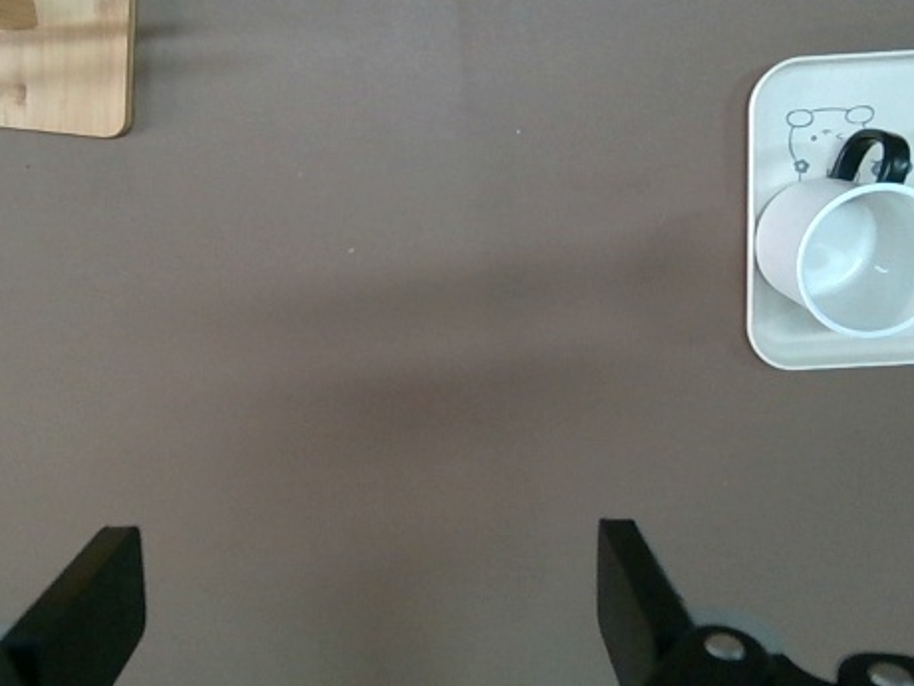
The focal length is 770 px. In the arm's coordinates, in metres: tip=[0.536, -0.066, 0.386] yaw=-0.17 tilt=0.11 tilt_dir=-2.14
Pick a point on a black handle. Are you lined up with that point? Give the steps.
Black handle: pixel (897, 156)
Spot straight below the gripper: (432, 232)
Error right in the image ≈ 0.282 m
Error up in the image ≈ 0.053 m
Image right, in the arm's axes = (cos(yaw), sin(yaw)) = (cos(-0.17), sin(-0.17)) = (0.986, -0.169)
Image up, in the arm's axes = (-sin(yaw), cos(yaw)) = (0.169, 0.986)
Move = error right · image right + error up · image up = 0.282 · (0.986, -0.169) + 0.053 · (0.169, 0.986) = (0.287, 0.005) m
Target = tip + move = (0.536, -0.066) + (0.287, 0.005) = (0.823, -0.061) m
Length of the move = √(0.287² + 0.005²) = 0.287 m
Lined up (within 0.02 m)? 0.287 ≥ 0.02, so no
